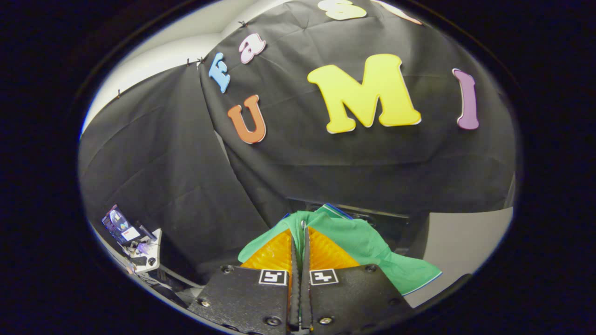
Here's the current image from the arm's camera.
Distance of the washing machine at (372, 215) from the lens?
Approx. 75.4 cm

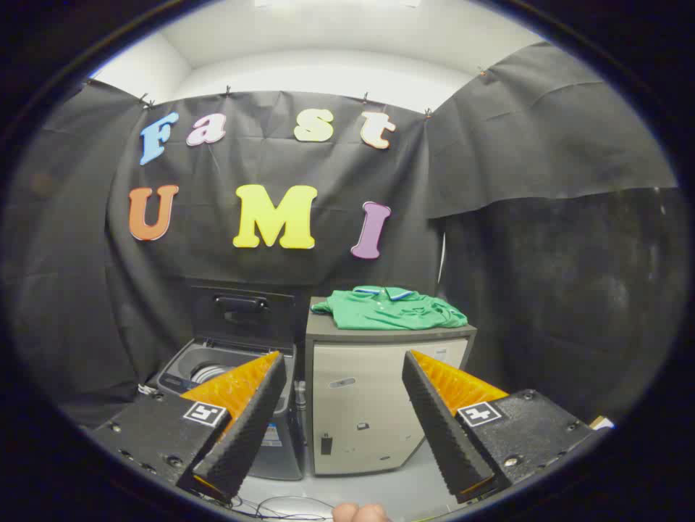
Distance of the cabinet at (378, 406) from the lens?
Approx. 46.3 cm

